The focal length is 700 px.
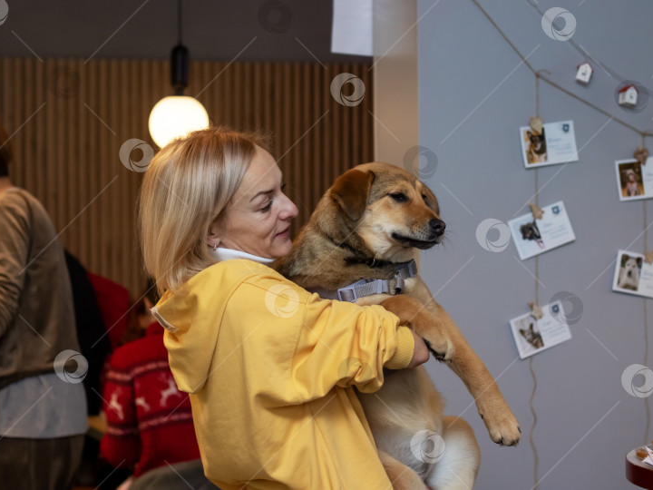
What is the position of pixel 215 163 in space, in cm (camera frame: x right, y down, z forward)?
(-21, -15, 131)

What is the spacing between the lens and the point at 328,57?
17.9 ft

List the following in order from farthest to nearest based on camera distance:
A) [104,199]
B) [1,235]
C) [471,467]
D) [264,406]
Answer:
1. [104,199]
2. [1,235]
3. [471,467]
4. [264,406]

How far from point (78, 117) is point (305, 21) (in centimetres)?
197

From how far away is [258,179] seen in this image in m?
1.35

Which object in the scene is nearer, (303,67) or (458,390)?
(458,390)

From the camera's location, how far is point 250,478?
1.22m

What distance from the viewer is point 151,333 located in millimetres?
2160

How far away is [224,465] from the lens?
1.24m

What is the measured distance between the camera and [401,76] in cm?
271

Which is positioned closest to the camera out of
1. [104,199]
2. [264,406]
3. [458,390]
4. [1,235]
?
[264,406]

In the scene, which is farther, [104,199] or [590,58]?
[104,199]

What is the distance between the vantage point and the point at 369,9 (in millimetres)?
3102

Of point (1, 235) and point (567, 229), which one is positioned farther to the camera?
point (567, 229)

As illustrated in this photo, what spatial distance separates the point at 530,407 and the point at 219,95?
3842 millimetres

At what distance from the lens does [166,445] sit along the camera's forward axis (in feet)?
6.73

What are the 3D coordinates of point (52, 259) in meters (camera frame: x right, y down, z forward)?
(-0.83, 0.05, 2.15)

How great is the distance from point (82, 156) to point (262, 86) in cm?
151

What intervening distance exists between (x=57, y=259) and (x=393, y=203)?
1.07 metres

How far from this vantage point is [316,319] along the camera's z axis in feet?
3.94

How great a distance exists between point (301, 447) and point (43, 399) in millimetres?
1174

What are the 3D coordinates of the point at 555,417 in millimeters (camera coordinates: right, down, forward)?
(860, 649, 2630)

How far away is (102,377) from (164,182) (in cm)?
196
